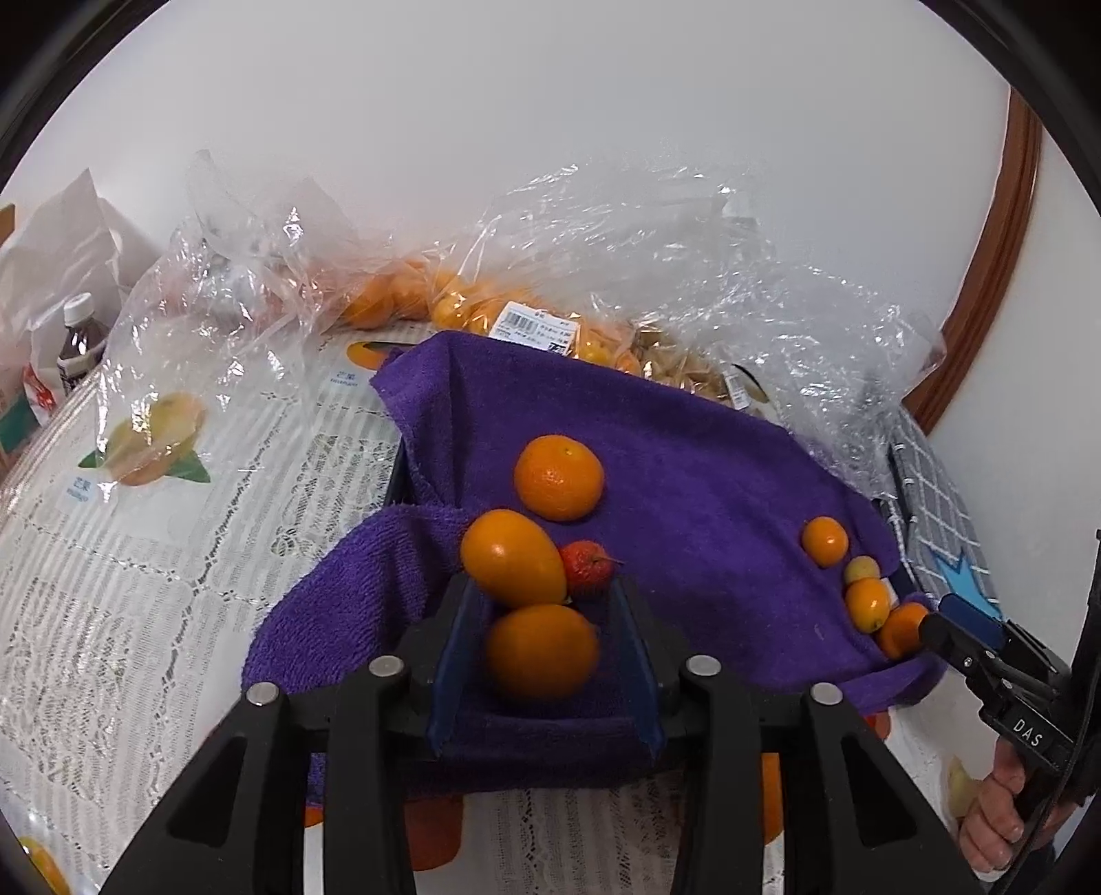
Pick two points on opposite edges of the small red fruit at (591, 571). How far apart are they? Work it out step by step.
Physical size: about 2.1 cm
Opposite edges: (585, 540), (595, 592)
Size in the image = sqrt((595 - 585)^2 + (592 - 540)^2) = 53 px
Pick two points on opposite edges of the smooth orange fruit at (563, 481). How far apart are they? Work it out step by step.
Physical size: about 4.0 cm
Opposite edges: (518, 458), (599, 499)
Size in the image = sqrt((599 - 518)^2 + (499 - 458)^2) = 91 px
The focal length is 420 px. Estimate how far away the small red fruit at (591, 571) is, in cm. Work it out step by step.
Depth = focal length * physical size / size in the image = 420 * 2.1 / 53 = 16.6 cm
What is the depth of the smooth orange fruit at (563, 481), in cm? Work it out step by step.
Depth = focal length * physical size / size in the image = 420 * 4.0 / 91 = 18.5 cm
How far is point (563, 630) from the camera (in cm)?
12.3
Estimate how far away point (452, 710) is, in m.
0.075
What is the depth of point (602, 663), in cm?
14.6
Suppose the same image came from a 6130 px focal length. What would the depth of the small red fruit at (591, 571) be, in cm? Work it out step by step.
Depth = focal length * physical size / size in the image = 6130 * 2.1 / 53 = 242.9 cm
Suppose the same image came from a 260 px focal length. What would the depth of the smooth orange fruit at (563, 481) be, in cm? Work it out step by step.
Depth = focal length * physical size / size in the image = 260 * 4.0 / 91 = 11.4 cm
